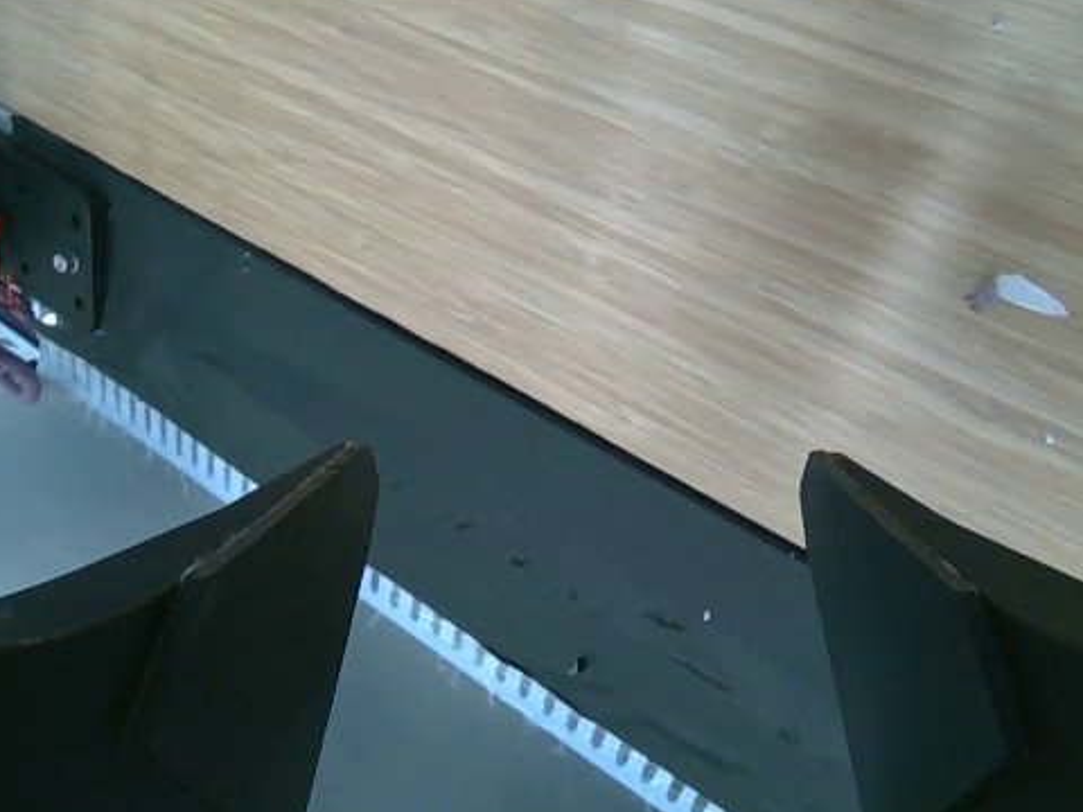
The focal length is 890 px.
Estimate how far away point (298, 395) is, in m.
0.35
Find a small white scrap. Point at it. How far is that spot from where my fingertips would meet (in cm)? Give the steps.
Where the fingertips would meet: pixel (582, 471), depth ≈ 14.9 cm
Small white scrap: pixel (1009, 287), depth ≈ 20.5 cm
Ahead = object depth − fingertip depth = 20.5 − 14.9 = 5.6 cm
Right of the fingertips ≈ 9.9 cm
Down from the fingertips ≈ -3.6 cm
Distance = √(ahead² + right² + down²) = √(5.6² + 9.9² + (-3.6)²) = 11.9 cm
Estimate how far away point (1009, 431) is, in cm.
21.6
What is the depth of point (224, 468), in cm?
39.0
